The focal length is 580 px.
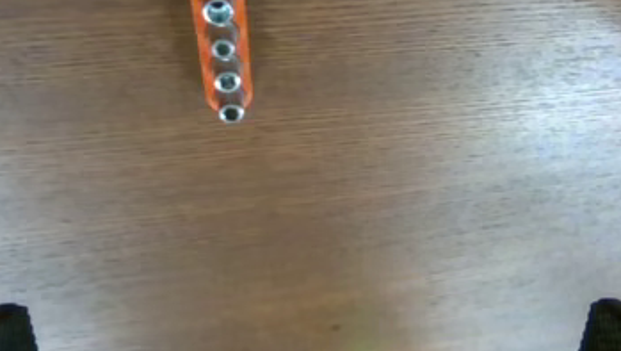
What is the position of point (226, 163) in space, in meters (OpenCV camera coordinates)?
(-0.034, -0.005, 0.237)

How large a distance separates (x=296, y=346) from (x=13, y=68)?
0.677 feet

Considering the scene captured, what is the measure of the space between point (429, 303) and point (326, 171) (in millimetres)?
118

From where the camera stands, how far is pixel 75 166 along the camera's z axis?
0.738ft

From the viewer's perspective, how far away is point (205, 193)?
0.245m

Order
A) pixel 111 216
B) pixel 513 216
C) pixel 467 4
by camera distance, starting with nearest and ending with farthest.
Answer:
pixel 467 4 → pixel 111 216 → pixel 513 216

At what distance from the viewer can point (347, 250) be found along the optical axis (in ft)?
0.932

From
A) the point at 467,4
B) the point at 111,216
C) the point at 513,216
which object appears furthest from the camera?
the point at 513,216

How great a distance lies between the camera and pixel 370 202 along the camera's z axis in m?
0.266

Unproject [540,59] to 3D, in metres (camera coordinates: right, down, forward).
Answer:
(0.094, -0.047, 0.232)

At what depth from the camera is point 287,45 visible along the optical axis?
208mm

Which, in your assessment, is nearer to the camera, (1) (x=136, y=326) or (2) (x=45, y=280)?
(2) (x=45, y=280)

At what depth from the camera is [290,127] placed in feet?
0.759

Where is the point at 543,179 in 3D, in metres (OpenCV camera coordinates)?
(0.112, 0.002, 0.277)

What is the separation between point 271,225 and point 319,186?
0.030 m

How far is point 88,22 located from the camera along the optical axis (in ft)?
0.621

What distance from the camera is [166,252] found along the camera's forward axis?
0.863 ft

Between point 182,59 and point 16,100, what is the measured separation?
0.060m

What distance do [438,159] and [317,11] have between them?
0.093 metres

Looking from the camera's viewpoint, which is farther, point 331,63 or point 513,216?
point 513,216

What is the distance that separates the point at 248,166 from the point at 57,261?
0.095m

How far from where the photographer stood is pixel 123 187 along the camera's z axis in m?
0.236

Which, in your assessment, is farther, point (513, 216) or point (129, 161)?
point (513, 216)
